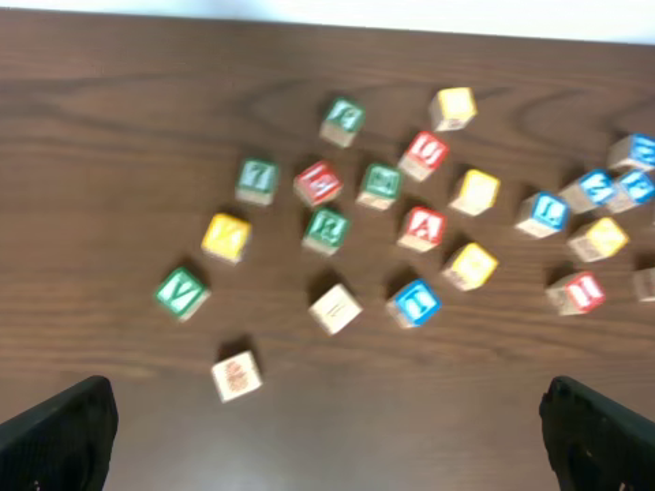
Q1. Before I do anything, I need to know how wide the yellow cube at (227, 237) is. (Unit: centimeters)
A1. I'd say 3.3 centimeters.

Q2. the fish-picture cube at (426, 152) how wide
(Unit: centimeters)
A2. I'd put it at 3.4 centimeters.

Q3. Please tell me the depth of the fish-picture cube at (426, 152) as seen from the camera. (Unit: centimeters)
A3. Roughly 41.5 centimeters from the viewpoint.

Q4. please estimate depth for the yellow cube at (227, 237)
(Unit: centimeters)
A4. Depth: 37.4 centimeters.

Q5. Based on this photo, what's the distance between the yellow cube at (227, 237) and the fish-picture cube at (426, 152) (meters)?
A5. 0.199 meters or so.

